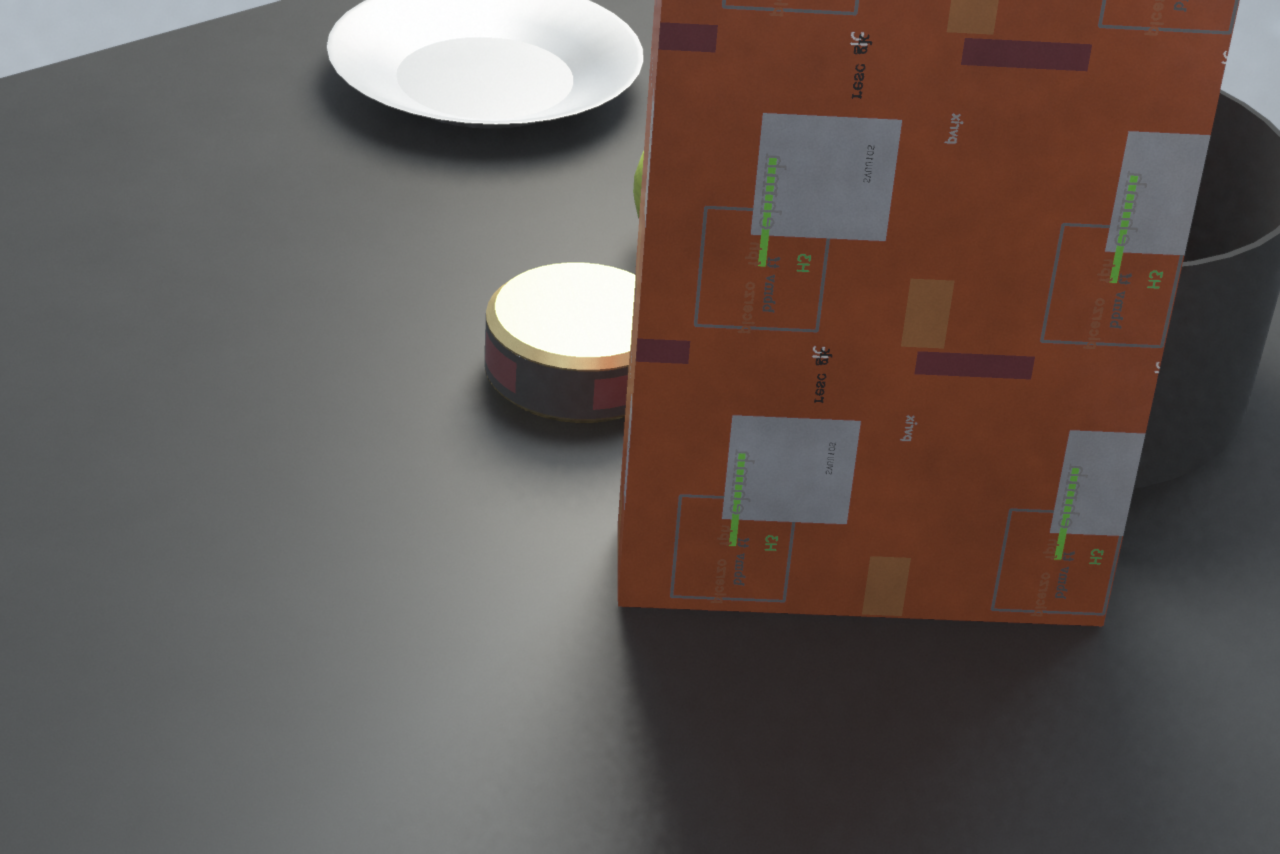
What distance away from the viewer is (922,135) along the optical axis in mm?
876

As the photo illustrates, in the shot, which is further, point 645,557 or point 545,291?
point 545,291

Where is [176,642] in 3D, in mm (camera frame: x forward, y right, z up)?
(965, -178, -83)

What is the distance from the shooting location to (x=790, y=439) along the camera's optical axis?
95.1 centimetres

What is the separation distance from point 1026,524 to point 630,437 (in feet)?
0.53

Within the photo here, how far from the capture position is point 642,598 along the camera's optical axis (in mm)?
996

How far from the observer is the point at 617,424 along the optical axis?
110.2 cm

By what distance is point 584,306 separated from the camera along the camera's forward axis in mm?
1113

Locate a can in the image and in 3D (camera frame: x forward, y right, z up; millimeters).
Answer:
(562, 341), at (1089, -34, 37)

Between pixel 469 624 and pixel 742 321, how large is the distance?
0.17 metres

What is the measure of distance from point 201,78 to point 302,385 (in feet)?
0.97

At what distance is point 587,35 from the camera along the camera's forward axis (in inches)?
54.34

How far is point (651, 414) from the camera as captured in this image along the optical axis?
37.17 inches

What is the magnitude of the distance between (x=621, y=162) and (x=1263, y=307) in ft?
1.20

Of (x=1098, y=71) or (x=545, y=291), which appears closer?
(x=1098, y=71)

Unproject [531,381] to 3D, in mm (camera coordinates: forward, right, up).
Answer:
(1089, -47, 20)

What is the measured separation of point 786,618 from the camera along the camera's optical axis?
999 millimetres

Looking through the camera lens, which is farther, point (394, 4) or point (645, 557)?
point (394, 4)
